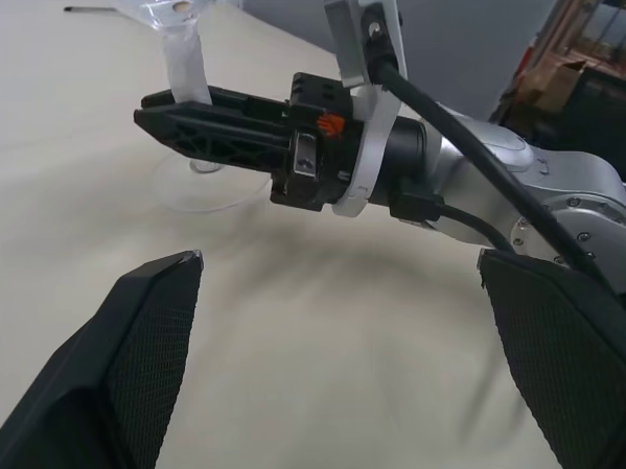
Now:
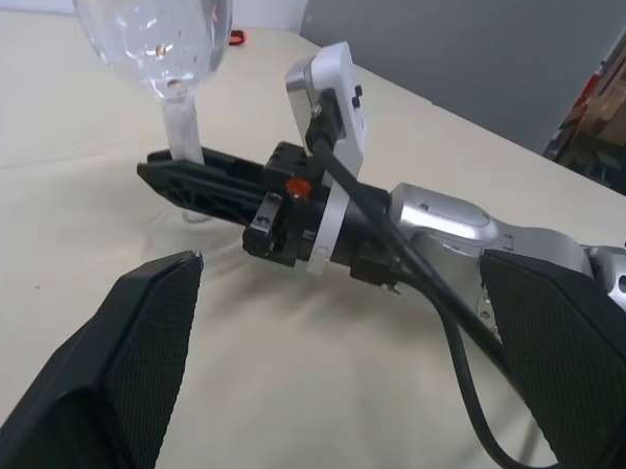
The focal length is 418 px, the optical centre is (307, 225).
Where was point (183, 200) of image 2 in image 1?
moved
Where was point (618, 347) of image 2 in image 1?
on the gripper
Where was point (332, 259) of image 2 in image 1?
moved
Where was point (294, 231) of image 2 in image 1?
moved
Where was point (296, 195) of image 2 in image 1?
moved
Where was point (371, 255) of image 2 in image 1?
moved
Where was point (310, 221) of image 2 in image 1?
moved
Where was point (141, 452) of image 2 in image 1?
on the gripper
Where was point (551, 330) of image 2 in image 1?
on the gripper
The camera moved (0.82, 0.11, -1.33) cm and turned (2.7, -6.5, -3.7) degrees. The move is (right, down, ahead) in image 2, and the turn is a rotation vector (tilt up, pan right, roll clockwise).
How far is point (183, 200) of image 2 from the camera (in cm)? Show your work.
Same point in image 1: it moved, so can't triangulate
Estimated depth ≈ 23.7 cm
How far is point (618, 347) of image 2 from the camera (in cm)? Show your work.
Same point in image 1: it moves with the camera, so can't triangulate
Estimated depth ≈ 6.1 cm
